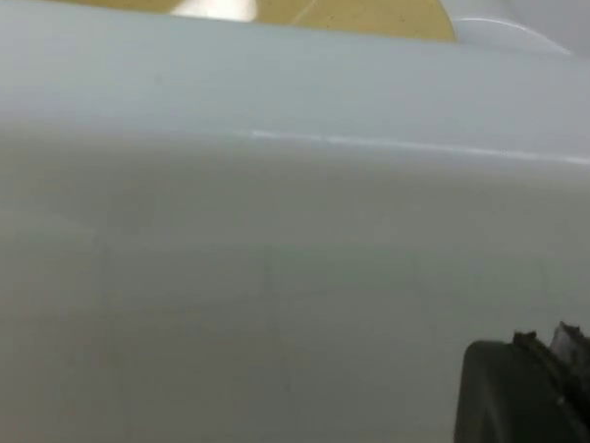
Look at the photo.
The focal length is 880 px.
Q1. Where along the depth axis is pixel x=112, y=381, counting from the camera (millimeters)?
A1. approx. 182 millimeters

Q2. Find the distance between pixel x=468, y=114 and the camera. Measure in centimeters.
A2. approx. 13.1 centimeters

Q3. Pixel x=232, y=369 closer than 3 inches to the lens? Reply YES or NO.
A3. NO

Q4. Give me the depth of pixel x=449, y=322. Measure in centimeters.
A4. approx. 16.9 centimeters

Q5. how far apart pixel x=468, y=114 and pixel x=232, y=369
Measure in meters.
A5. approx. 0.078 meters

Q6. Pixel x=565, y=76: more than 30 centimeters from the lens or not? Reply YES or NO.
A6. NO

